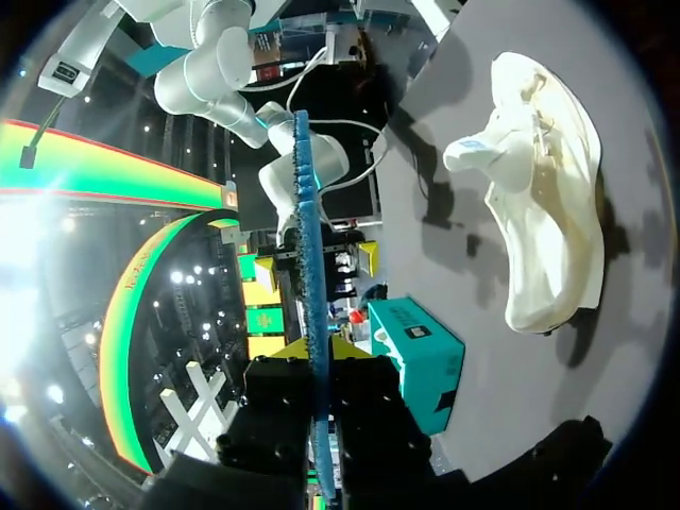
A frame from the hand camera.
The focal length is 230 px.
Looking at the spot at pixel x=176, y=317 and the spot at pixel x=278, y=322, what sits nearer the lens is the spot at pixel x=176, y=317.
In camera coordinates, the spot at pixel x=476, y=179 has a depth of 30.3 centimetres.
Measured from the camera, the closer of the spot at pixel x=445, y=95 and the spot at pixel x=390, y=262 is the spot at pixel x=445, y=95.
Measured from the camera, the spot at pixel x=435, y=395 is 38.6 centimetres away.
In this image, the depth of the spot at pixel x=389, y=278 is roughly 96.6 centimetres.
